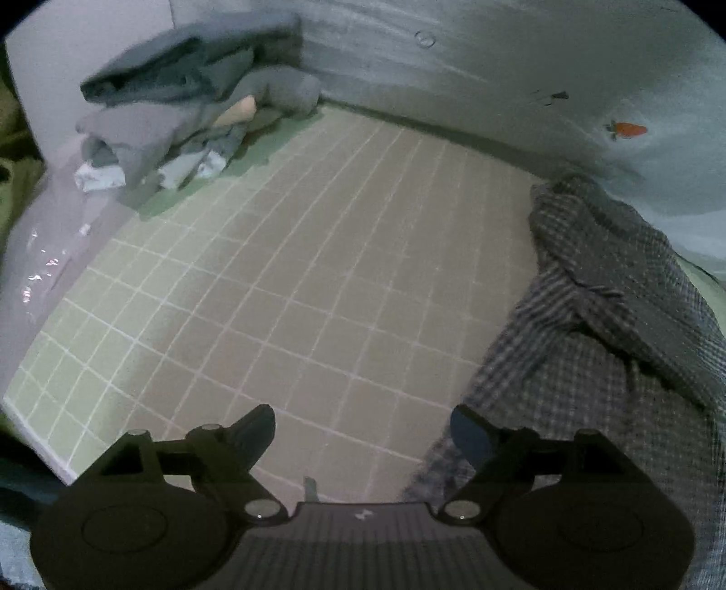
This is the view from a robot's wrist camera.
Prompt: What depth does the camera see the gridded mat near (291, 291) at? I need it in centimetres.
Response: 29.5 cm

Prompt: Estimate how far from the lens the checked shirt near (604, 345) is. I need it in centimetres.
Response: 29.2 cm

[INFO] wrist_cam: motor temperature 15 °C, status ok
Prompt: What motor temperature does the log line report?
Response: The log reports a motor temperature of 15 °C.

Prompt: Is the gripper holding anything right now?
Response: No, nothing is between its fingers.

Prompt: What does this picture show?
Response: It shows an open black gripper over a gridded surface with a dark checked garment on one side and a heap of folded cloth on the other.

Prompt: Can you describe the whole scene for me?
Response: A black two-fingered gripper is seen from above a flat surface marked with pale grid lines. A dark checked garment is spread out on the right, and a pile of grey and bluish cloth sits at the upper left. A silvery-grey surface runs along the back, with a small orange mark on it.

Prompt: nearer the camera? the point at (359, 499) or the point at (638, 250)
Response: the point at (359, 499)

